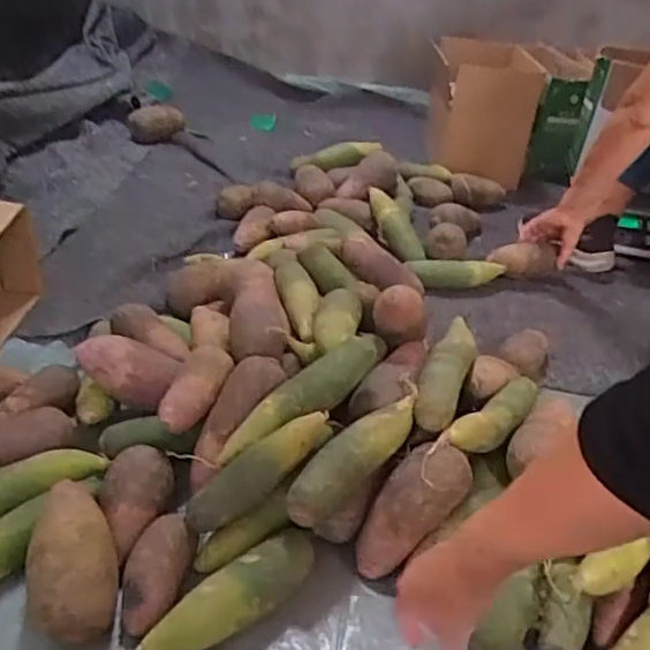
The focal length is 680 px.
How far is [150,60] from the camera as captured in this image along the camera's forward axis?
7.578ft

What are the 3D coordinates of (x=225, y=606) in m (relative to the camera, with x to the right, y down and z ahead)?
(-0.098, 0.276, 0.663)

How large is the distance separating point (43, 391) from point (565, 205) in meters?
0.90

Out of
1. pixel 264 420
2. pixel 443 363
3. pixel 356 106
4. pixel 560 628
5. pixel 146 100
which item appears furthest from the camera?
pixel 356 106

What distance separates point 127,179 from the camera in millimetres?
1595

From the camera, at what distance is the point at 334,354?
0.80 metres

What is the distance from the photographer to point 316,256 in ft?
3.60

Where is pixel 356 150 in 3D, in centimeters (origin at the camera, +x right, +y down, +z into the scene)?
(7.8, -42.8, 165.5)

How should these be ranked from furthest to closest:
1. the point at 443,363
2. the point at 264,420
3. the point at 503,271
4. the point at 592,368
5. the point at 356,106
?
the point at 356,106, the point at 503,271, the point at 592,368, the point at 443,363, the point at 264,420

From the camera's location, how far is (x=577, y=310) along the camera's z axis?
4.055 ft

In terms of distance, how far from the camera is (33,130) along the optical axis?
5.289 ft

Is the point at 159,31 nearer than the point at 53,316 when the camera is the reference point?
No

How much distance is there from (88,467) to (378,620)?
37.2 centimetres

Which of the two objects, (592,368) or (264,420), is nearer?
(264,420)

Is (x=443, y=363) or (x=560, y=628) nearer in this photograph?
(x=560, y=628)

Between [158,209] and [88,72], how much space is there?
2.336ft

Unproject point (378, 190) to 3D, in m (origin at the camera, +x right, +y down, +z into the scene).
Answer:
(0.113, -0.282, 1.422)

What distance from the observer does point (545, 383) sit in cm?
107.7

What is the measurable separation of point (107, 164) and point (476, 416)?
3.838 ft

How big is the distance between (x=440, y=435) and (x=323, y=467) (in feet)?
0.49

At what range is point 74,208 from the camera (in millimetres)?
1449

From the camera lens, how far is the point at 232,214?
141.9cm

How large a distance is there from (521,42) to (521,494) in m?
1.91
